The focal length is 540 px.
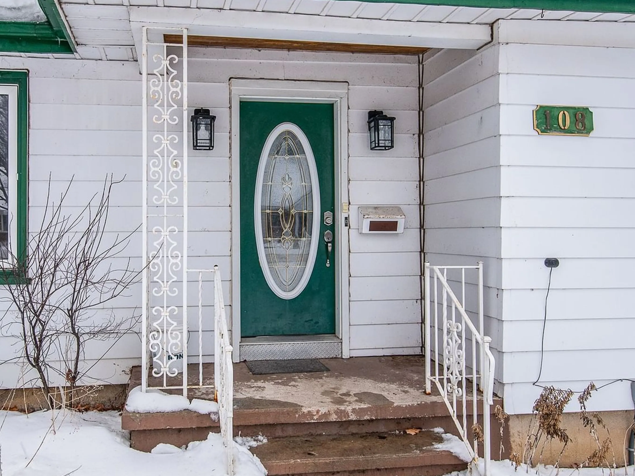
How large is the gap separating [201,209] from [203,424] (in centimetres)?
171

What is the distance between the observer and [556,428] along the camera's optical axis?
317cm

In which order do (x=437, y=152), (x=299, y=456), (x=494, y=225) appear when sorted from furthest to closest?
(x=437, y=152) > (x=494, y=225) > (x=299, y=456)

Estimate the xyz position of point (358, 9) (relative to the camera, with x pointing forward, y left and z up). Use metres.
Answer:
(3.21, -0.24, 1.36)

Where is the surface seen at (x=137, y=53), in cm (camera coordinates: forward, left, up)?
(378, 130, 134)

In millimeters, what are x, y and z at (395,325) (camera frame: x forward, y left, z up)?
(4609, -634, -722)

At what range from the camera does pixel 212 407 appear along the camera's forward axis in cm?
318

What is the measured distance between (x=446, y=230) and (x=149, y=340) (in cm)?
232

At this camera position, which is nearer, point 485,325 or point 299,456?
point 299,456

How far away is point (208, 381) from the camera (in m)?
3.78

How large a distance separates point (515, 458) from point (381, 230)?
1.91m

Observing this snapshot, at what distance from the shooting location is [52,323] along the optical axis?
12.6 ft

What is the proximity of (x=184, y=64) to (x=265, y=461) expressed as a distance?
7.61ft

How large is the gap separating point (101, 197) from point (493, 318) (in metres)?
2.90

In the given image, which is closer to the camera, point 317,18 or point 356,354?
point 317,18

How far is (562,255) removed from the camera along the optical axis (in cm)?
364

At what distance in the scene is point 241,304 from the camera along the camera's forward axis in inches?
174

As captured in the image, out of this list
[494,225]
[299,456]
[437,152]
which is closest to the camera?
[299,456]

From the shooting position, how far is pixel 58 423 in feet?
11.1

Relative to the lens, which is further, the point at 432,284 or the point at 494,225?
the point at 432,284

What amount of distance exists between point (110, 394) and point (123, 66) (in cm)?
251

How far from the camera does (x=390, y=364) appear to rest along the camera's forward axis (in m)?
4.35

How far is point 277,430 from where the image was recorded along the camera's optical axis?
10.6ft
